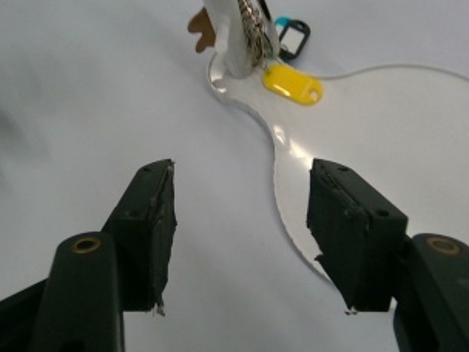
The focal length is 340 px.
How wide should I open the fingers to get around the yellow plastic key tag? 2.4 cm.
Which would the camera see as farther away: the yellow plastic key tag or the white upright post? The yellow plastic key tag.
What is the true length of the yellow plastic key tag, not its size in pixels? 4.8 cm.
